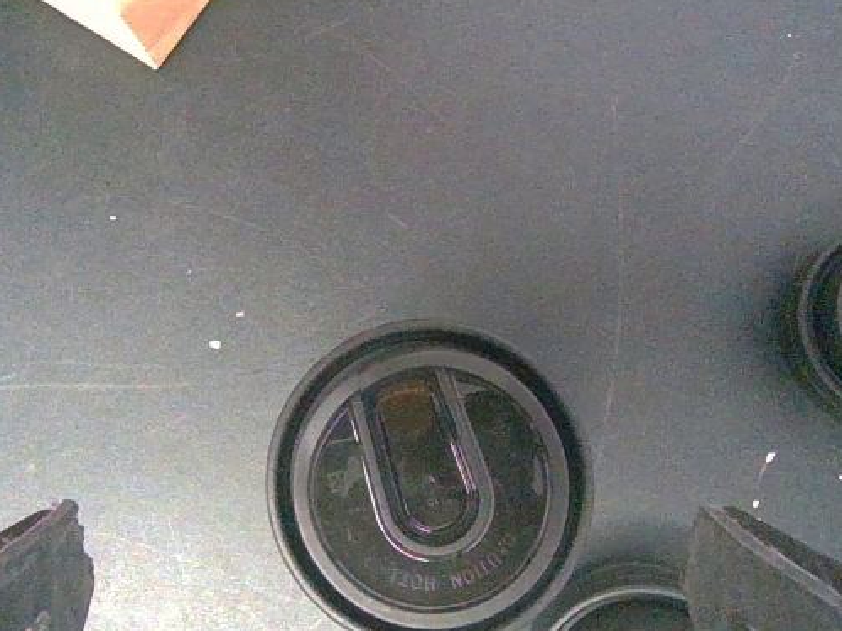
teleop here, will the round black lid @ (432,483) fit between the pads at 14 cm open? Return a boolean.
True
